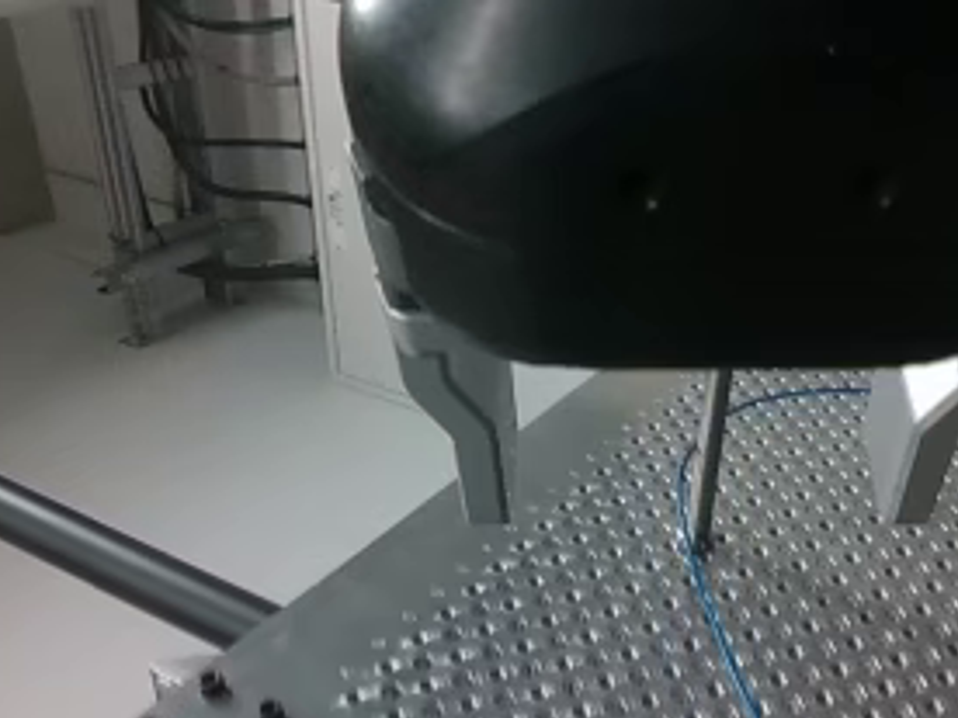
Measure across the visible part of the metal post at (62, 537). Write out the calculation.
True size ~ 2.9 cm
Edges: (50, 564), (75, 511)
Size in the image = sqrt((75 - 50)**2 + (564 - 511)**2) = 59 px
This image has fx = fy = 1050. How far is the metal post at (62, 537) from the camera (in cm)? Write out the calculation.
Depth = focal length * true size / size in the image = 1050 * 2.9 / 59 = 51.6 cm
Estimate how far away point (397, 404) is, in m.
1.932
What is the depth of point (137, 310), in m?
2.032
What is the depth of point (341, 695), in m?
0.417
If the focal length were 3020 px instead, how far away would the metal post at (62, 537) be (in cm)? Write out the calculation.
Depth = focal length * true size / size in the image = 3020 * 2.9 / 59 = 148.4 cm
